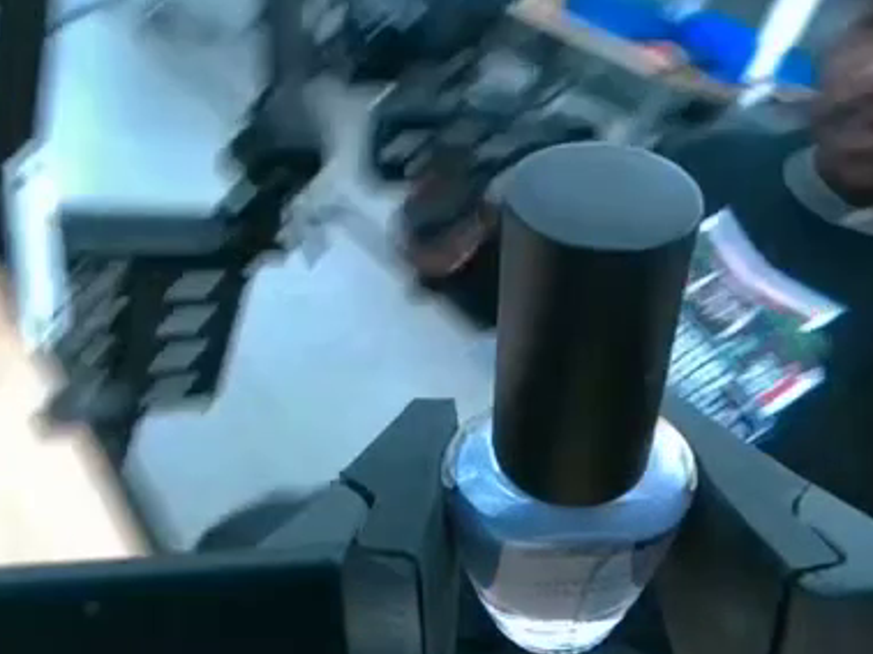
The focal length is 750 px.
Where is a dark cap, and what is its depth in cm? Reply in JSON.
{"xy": [603, 204], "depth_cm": 6.5}
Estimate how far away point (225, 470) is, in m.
1.62
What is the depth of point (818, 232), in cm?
63.0
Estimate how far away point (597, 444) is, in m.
0.07
